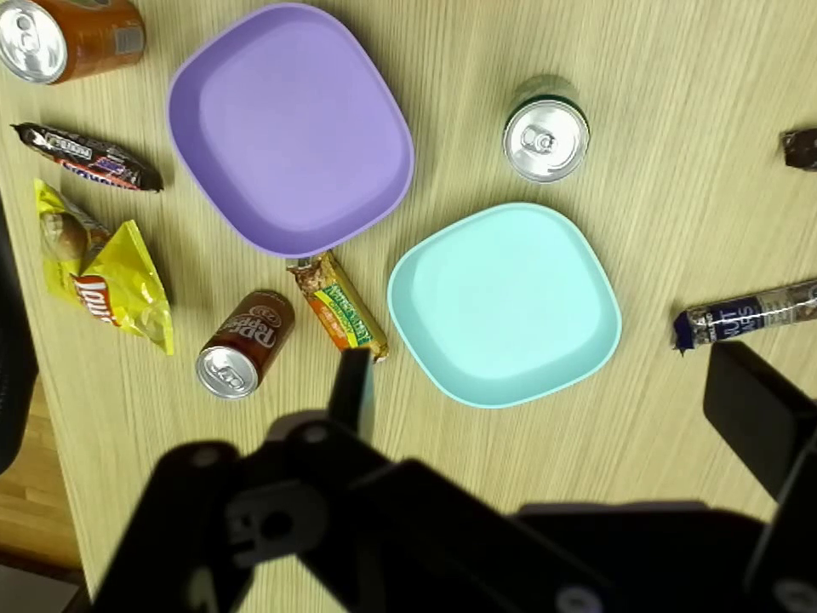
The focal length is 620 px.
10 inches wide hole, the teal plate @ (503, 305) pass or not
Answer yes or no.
Yes.

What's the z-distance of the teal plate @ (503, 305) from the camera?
573 millimeters.

